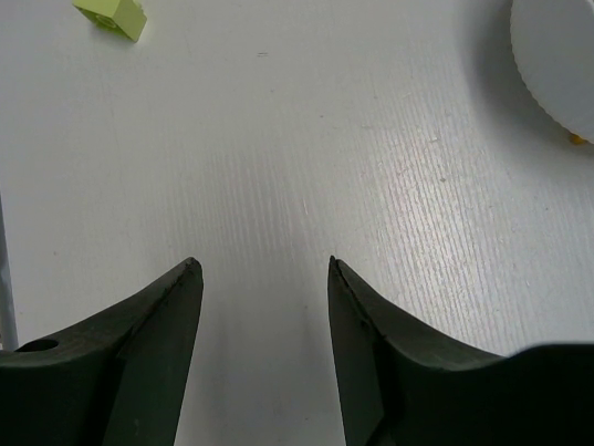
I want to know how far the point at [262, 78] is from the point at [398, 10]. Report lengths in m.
0.095 meters
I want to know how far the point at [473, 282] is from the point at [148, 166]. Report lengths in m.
0.214 meters
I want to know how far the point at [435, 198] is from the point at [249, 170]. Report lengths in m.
0.114 meters
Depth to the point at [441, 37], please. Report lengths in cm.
26.5 centimeters
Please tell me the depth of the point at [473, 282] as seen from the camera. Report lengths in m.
0.250 meters
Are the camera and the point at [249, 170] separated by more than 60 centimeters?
No
